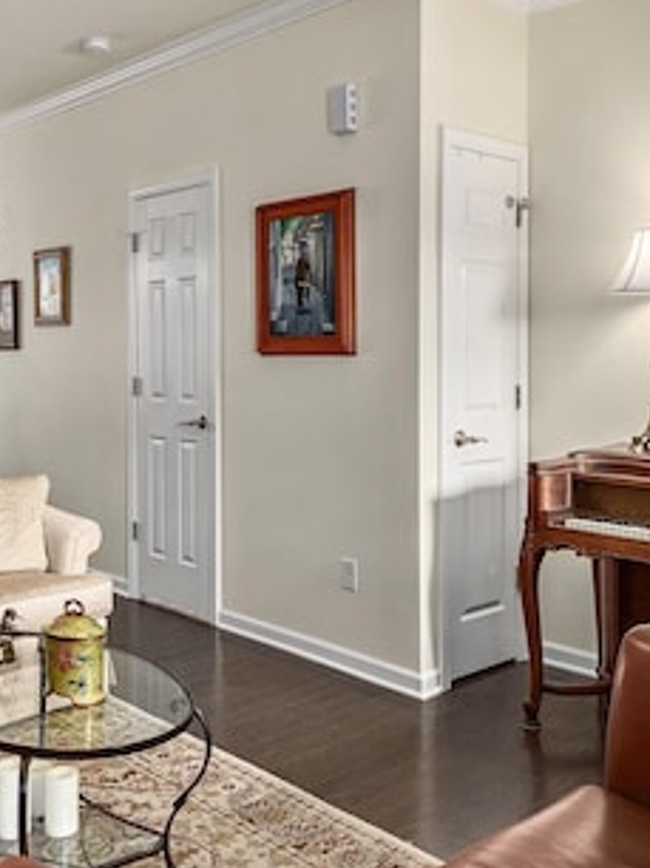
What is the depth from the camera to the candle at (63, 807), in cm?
223.0
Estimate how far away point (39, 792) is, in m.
2.326
